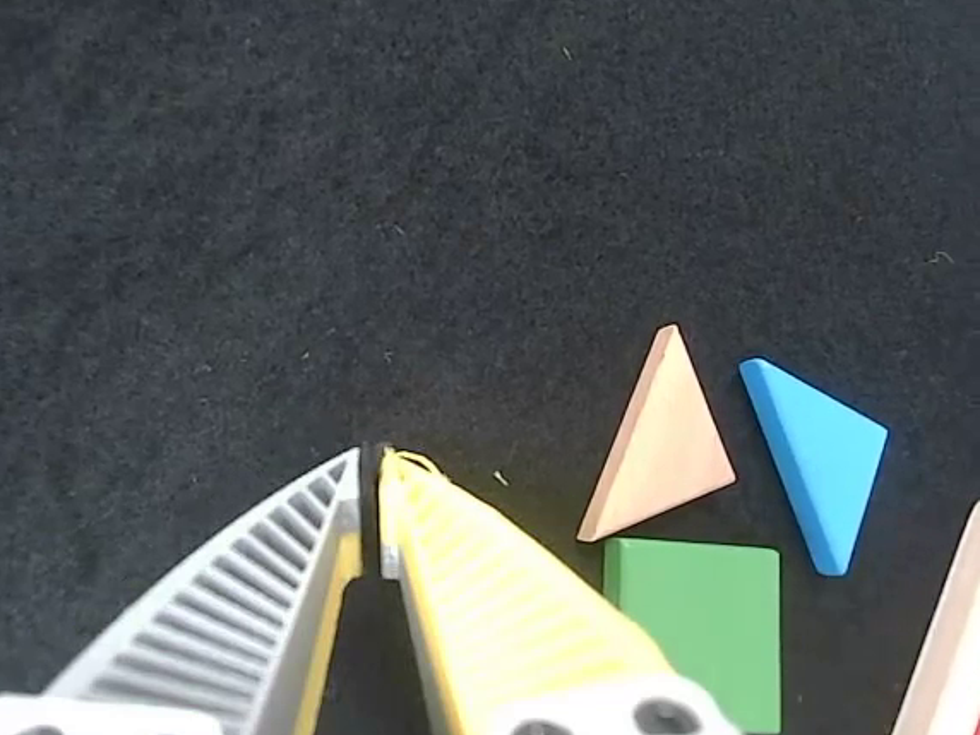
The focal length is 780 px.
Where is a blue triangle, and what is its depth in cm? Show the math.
Position in the image: (818, 454)
Edges: (777, 474), (888, 431)
Size in pixels = √((888 - 777)² + (474 - 431)²) = 119 px
True size ≈ 2.5 cm
Depth = focal length × true size / size in pixels = 780 × 2.5 / 119 = 16.4 cm
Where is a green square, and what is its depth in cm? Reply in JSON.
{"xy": [696, 617], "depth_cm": 15.1}
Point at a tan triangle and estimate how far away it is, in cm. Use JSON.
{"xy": [662, 437], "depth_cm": 15.7}
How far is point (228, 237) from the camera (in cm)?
15.6
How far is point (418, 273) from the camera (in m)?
0.162
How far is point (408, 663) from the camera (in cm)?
14.8
